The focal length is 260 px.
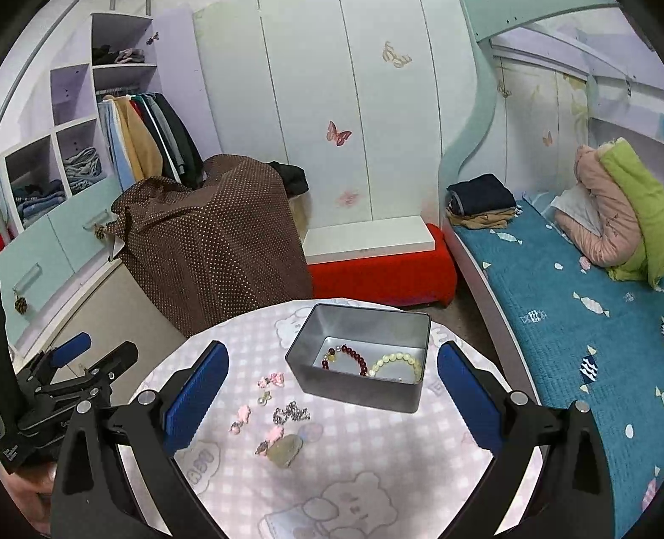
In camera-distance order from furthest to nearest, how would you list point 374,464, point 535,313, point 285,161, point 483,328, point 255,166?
point 285,161 > point 483,328 > point 255,166 > point 535,313 > point 374,464

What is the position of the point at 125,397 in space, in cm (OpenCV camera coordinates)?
(-71.7, 44.3, 61.0)

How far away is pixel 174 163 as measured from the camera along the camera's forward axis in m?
0.994

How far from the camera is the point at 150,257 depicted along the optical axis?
73.1 cm

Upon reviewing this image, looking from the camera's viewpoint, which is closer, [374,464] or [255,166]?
[374,464]

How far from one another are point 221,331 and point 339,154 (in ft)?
3.567

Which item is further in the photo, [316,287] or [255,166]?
[316,287]

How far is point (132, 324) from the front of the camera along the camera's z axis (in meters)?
0.734

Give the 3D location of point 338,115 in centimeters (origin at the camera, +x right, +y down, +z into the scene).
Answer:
(3.3, -74.9, 111.3)

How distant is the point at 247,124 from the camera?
3.763 feet

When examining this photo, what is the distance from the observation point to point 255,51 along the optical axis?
36.20 inches

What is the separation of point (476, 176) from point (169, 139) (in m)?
1.564

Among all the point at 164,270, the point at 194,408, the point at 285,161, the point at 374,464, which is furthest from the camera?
the point at 285,161

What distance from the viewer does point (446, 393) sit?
0.255m

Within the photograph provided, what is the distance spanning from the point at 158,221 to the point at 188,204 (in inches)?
5.10

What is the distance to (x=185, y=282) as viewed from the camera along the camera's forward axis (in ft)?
2.539

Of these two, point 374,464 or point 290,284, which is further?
point 290,284

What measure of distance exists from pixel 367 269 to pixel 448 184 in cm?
63.5

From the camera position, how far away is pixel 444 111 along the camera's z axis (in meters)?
1.036

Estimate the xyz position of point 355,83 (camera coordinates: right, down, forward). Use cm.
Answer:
(11.1, -88.8, 101.1)

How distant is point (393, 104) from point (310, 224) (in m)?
0.797

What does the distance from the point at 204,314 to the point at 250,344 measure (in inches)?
21.98

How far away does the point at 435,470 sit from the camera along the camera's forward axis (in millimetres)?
183
